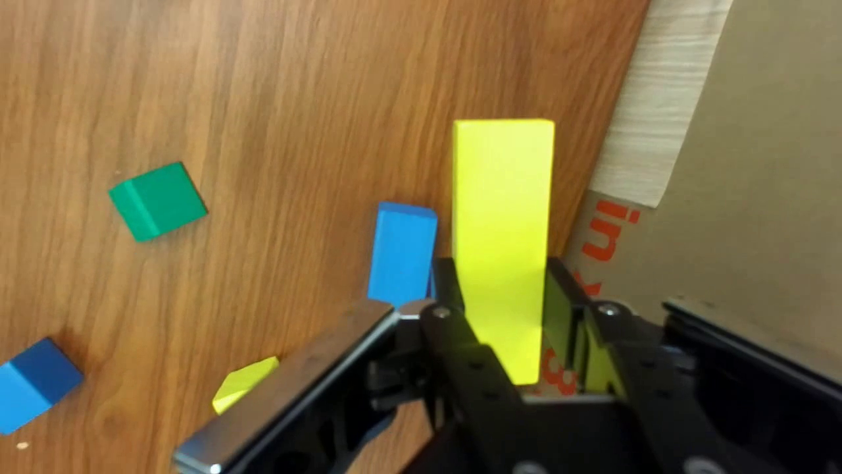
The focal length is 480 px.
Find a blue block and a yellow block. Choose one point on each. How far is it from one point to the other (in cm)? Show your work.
Blue block: pixel (408, 222), depth ~ 22.5 cm
Yellow block: pixel (501, 147), depth ~ 14.8 cm
Difference in the image plane ~ 3.7 cm
Depth difference = 22.5 - 14.8 = 7.7 cm
Distance = sqrt(difference in the image plane**2 + depth difference**2) = sqrt(3.7**2 + 7.7**2) = 8.5 cm
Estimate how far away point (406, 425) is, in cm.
29.2
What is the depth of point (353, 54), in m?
0.24
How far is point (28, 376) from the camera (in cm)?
23.6
